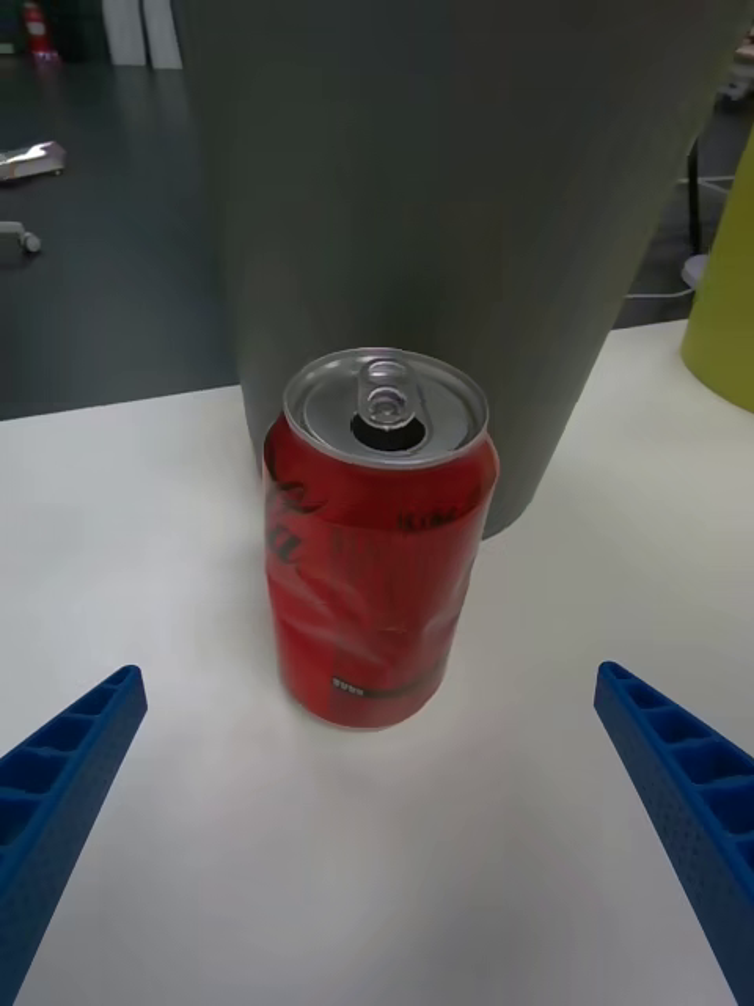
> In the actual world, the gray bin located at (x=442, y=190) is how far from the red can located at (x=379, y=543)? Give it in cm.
10.2 cm.
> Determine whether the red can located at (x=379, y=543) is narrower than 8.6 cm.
Yes.
